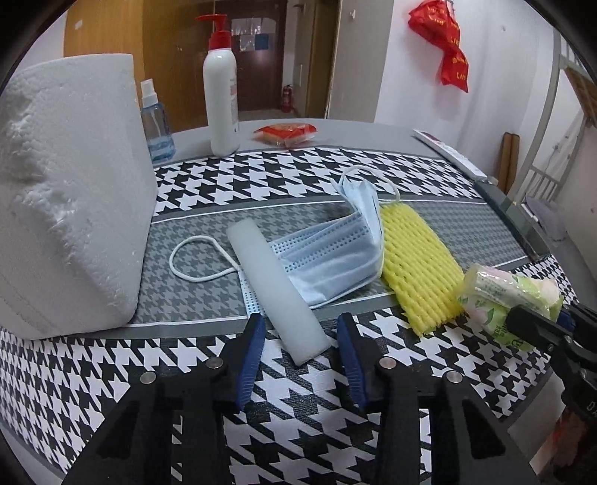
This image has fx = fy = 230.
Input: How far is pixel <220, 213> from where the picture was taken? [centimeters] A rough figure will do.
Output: Looks like 19 centimeters.
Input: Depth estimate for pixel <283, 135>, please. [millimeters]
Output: I'd estimate 276 millimeters.
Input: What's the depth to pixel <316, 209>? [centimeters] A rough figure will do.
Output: Roughly 20 centimeters.
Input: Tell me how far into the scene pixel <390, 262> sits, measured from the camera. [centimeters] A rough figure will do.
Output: The depth is 15 centimeters.
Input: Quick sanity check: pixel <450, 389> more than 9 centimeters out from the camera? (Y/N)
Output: N
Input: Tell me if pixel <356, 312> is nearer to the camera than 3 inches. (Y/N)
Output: N
